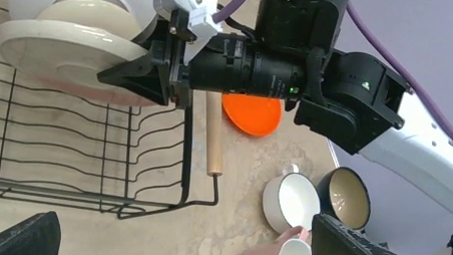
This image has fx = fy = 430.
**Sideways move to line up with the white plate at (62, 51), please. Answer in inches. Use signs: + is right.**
-5.3

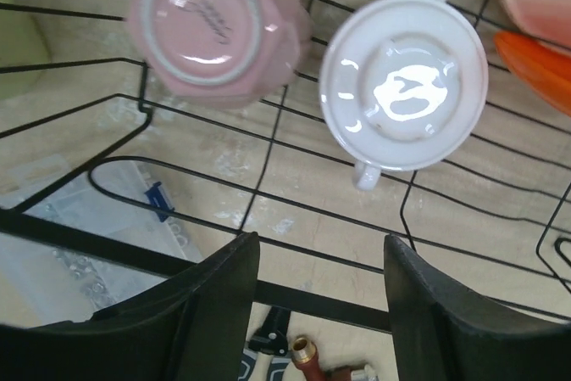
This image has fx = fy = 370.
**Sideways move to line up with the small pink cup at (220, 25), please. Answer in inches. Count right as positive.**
-1.5

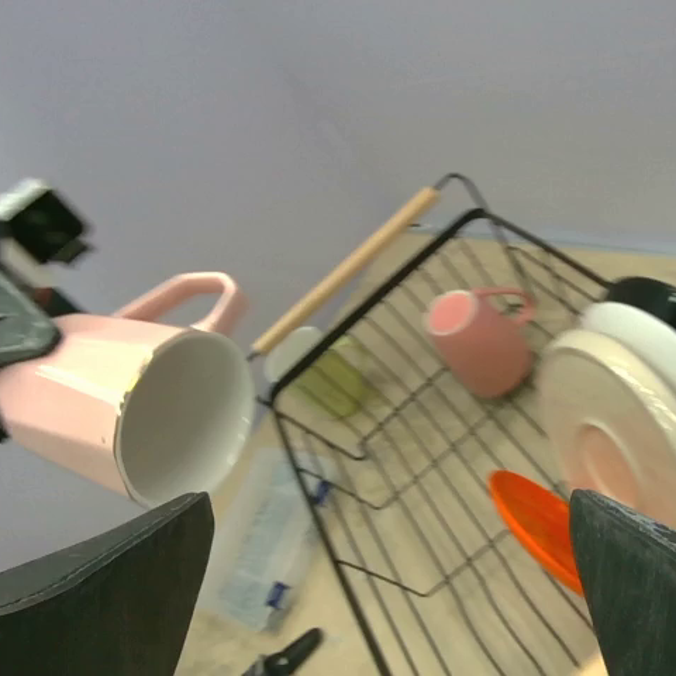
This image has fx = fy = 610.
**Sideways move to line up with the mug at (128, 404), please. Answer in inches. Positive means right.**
-4.1

